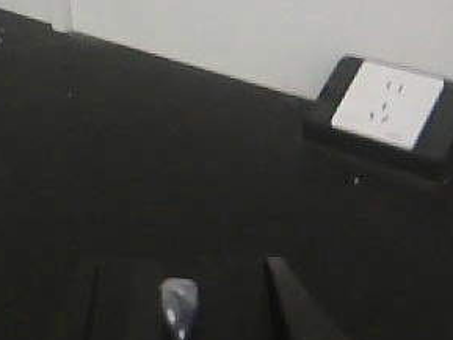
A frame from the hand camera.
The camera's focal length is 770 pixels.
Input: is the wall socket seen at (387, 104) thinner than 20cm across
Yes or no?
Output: yes
